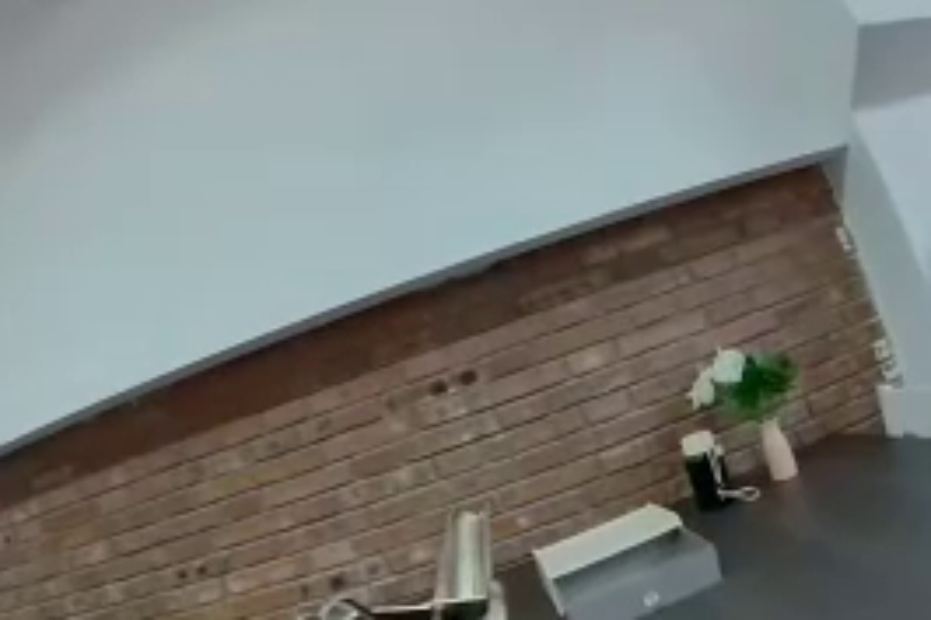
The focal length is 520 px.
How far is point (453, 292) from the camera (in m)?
1.221
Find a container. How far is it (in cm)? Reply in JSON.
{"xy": [649, 583], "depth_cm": 71.6}
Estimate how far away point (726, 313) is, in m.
1.216
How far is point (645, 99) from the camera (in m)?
1.118
